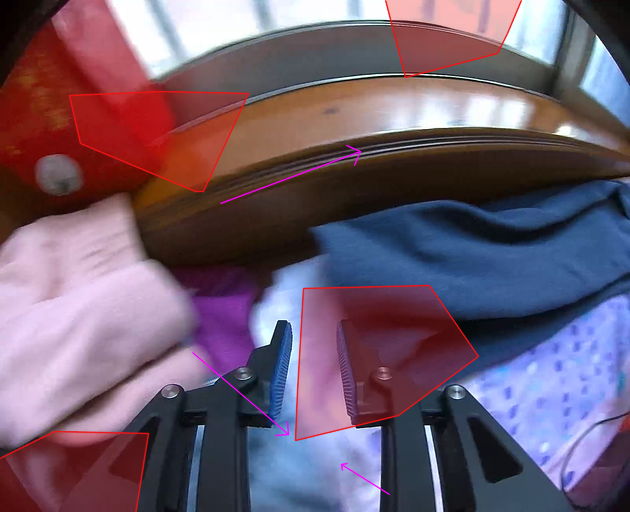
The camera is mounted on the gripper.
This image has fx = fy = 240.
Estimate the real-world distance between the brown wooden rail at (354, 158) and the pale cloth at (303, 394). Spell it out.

Six inches

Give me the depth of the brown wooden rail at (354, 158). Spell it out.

Five inches

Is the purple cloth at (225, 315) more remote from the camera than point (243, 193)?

Yes

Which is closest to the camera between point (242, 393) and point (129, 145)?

Point (242, 393)

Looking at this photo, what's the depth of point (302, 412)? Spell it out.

Five inches

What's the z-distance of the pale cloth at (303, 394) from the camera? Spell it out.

Five inches

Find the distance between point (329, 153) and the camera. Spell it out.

Five inches

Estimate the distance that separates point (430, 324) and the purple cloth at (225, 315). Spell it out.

Five inches

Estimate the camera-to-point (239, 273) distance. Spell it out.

Seven inches

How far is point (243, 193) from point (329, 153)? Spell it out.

Two inches

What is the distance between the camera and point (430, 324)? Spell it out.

Five inches

